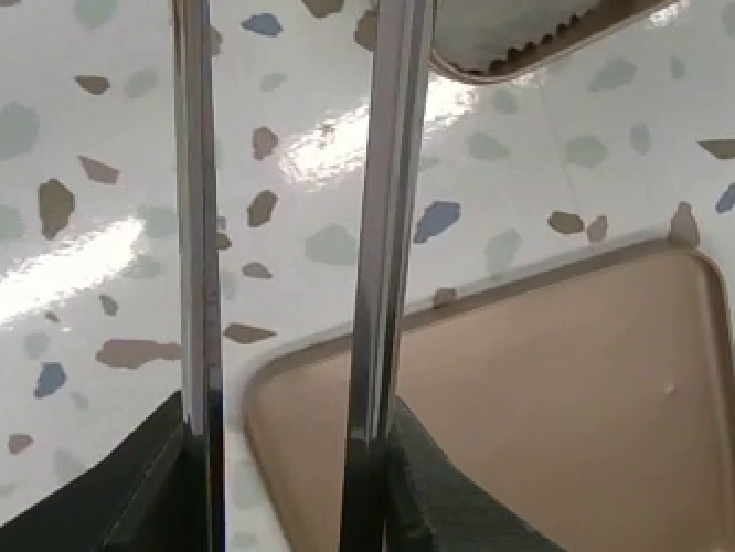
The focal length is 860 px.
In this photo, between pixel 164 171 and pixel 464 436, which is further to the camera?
pixel 464 436

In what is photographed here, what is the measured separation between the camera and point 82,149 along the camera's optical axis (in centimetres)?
27.3

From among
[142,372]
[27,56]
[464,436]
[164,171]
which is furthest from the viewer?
[464,436]

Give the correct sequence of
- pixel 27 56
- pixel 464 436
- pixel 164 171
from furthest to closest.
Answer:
pixel 464 436 → pixel 164 171 → pixel 27 56

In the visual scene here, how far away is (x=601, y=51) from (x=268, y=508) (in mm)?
211

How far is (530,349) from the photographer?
1.079ft

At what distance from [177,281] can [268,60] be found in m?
0.082

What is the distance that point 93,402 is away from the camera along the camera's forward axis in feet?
1.018

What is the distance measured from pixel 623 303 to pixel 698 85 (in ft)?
0.273

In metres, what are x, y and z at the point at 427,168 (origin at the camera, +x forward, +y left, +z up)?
(0.295, -0.020, 0.037)

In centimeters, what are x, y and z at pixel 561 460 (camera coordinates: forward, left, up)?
(35.3, -7.8, -7.5)

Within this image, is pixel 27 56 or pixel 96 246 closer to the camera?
pixel 27 56

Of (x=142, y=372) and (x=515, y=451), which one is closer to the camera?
(x=142, y=372)

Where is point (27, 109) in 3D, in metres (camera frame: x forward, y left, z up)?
(0.265, 0.107, 0.052)

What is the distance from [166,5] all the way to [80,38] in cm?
2.8

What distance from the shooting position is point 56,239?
0.283m

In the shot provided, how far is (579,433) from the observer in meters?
0.349

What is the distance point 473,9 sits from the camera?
268 millimetres

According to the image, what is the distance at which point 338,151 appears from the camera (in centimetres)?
28.7

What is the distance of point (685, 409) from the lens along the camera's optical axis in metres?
0.352

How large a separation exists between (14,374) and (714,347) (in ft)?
0.866

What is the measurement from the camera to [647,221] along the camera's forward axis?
0.317m

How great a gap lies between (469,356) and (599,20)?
0.421 feet
